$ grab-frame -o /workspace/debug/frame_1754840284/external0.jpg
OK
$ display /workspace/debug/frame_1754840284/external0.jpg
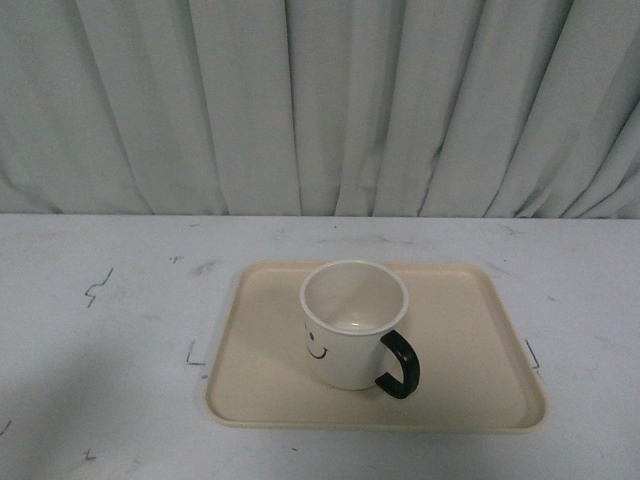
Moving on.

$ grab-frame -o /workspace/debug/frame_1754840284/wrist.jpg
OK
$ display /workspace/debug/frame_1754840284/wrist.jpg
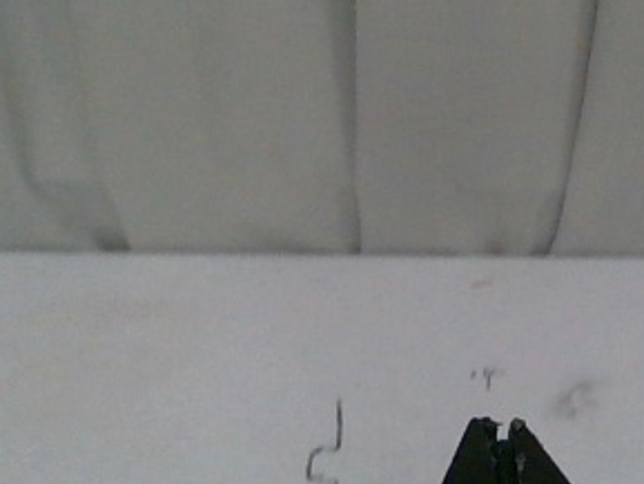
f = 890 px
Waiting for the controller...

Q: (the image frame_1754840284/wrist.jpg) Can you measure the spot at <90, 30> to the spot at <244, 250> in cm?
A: 16.5
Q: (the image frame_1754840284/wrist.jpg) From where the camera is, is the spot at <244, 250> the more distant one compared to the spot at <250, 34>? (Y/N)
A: Y
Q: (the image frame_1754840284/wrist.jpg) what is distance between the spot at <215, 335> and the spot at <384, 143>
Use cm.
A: 14.2
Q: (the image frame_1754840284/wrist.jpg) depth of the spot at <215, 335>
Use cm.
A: 50.2
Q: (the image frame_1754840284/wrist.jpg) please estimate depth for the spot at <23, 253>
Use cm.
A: 58.2
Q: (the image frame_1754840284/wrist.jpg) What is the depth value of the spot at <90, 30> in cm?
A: 45.4
